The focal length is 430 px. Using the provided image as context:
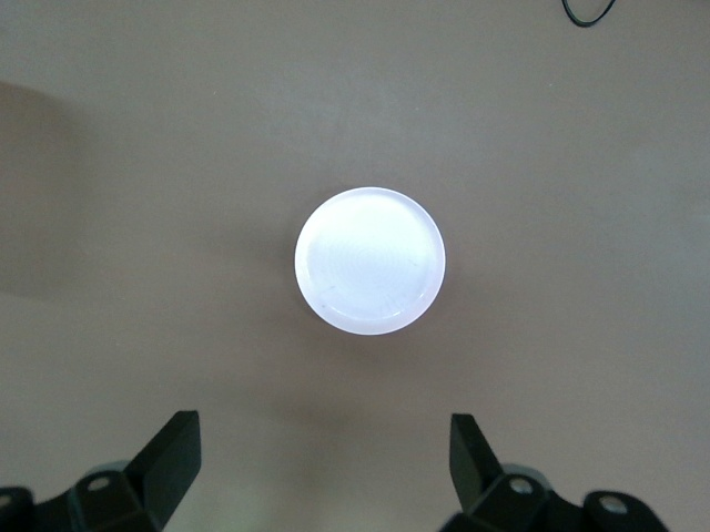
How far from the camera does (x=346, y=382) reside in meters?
0.581

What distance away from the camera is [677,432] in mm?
595

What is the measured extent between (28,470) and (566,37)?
91.2 cm

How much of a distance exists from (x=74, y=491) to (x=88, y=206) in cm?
52.7

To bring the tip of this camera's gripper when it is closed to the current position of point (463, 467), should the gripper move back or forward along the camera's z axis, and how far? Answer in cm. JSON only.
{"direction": "back", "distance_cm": 3.4}

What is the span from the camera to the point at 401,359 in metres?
0.575

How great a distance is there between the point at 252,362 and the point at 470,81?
45.1cm

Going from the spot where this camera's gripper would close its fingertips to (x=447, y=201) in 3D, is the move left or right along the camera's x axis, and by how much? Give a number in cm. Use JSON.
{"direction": "right", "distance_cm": 12.3}

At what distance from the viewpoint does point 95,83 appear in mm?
508

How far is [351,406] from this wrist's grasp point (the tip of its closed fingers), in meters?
0.443

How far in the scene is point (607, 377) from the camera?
1.901 feet

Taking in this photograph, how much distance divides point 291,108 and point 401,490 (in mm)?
540

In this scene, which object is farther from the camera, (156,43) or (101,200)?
(101,200)

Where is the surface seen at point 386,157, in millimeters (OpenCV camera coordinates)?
(35, -135, 525)

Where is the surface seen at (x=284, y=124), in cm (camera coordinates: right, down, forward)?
(-8.8, -17.3, 51.8)

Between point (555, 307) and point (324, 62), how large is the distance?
1.389 feet

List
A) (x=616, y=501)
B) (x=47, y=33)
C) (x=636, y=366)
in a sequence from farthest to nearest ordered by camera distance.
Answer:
(x=636, y=366) > (x=47, y=33) > (x=616, y=501)

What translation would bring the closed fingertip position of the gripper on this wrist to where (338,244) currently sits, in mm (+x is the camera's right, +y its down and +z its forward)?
(-13, -89, 374)

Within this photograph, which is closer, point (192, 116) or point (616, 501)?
point (616, 501)

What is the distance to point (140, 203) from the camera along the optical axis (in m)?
0.535

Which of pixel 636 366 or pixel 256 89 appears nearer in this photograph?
pixel 256 89

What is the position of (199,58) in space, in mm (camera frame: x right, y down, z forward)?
(-187, -248, 503)

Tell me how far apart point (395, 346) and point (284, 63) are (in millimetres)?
378

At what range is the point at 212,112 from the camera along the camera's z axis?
515 millimetres

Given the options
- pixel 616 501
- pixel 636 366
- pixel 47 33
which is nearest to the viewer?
pixel 616 501

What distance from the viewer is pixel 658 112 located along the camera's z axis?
515 millimetres

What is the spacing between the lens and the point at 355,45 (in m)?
0.501
